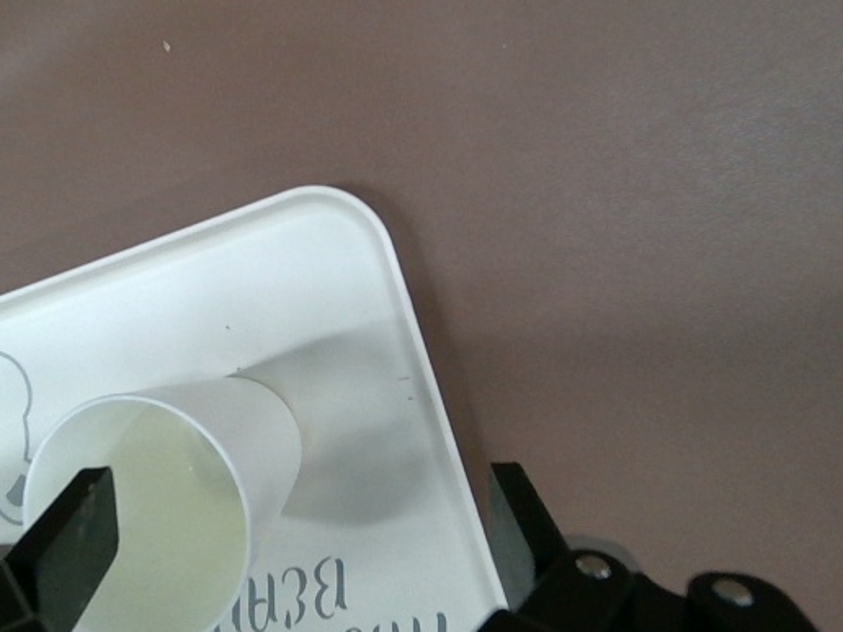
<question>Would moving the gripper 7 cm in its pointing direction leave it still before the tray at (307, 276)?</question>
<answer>Yes</answer>
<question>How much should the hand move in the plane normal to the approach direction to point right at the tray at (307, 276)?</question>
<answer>Left: 0.3 cm, then up: 3.5 cm</answer>
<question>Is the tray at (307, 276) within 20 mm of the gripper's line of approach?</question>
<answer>No</answer>
